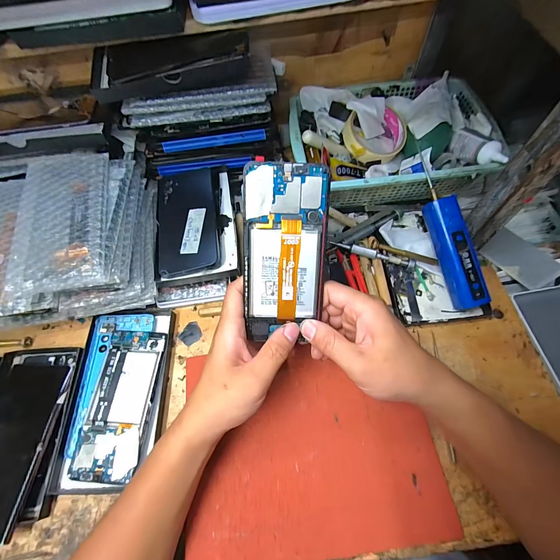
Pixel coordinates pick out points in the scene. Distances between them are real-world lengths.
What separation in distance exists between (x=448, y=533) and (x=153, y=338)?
357mm

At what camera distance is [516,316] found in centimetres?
35.9

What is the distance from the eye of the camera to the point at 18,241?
0.303 metres

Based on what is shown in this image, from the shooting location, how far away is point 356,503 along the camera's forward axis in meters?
0.284

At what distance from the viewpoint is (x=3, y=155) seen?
1.207 ft

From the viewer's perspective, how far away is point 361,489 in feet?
0.947

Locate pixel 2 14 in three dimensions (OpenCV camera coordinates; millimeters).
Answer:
(-260, -248, 279)

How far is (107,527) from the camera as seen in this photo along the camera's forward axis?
23.5cm

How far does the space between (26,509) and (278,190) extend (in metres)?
0.389

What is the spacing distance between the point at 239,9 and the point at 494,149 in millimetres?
332

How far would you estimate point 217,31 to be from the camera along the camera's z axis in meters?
0.318

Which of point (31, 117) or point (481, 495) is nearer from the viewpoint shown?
point (481, 495)

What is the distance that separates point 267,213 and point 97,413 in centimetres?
28.3

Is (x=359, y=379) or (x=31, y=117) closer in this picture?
(x=359, y=379)

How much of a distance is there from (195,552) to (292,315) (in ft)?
0.774

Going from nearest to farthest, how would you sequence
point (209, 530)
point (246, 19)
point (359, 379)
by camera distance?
1. point (359, 379)
2. point (209, 530)
3. point (246, 19)

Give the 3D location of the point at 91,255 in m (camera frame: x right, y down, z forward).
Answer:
(-0.189, -0.025, 0.299)

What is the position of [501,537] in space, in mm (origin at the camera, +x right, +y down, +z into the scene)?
(200, 233, 270)

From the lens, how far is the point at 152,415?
324mm

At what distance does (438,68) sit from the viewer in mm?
741

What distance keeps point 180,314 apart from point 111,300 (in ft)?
0.268

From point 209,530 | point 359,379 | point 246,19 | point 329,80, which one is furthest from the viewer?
point 329,80
